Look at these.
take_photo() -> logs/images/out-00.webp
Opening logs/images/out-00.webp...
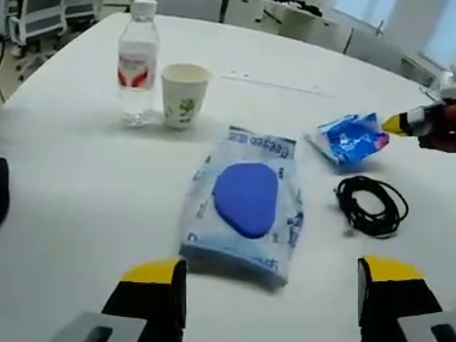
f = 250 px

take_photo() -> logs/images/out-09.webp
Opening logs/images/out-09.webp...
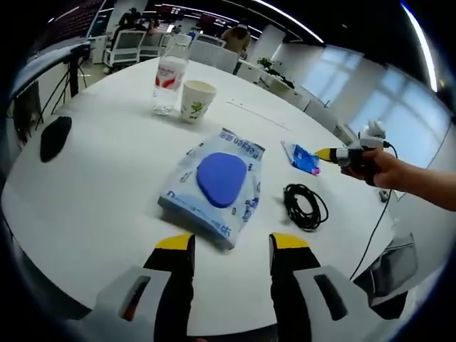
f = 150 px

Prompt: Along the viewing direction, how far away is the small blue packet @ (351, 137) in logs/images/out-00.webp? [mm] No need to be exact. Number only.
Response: 385

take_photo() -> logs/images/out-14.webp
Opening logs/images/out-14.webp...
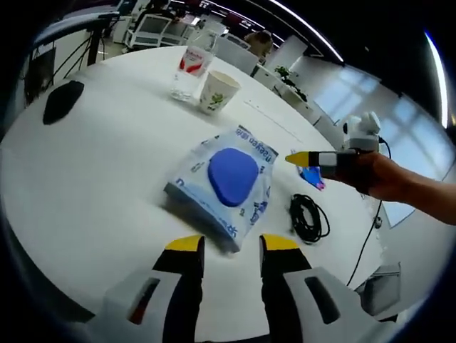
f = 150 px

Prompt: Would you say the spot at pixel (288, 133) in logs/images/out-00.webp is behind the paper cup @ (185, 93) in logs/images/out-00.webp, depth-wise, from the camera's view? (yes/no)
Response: Yes

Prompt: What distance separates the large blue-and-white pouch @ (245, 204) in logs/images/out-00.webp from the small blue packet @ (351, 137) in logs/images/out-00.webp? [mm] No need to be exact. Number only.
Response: 238

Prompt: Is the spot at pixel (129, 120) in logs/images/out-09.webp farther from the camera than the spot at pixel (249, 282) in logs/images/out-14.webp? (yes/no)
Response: Yes

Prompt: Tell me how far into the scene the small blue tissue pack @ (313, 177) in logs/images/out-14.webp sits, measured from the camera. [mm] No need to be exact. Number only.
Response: 399

